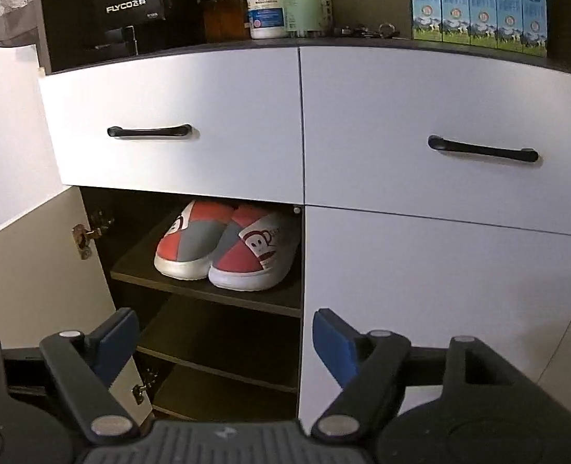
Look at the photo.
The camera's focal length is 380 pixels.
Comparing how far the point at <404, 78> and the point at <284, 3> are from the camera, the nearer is the point at <404, 78>.
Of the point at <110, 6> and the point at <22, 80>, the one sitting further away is the point at <22, 80>.
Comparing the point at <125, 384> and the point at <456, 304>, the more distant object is the point at <125, 384>.
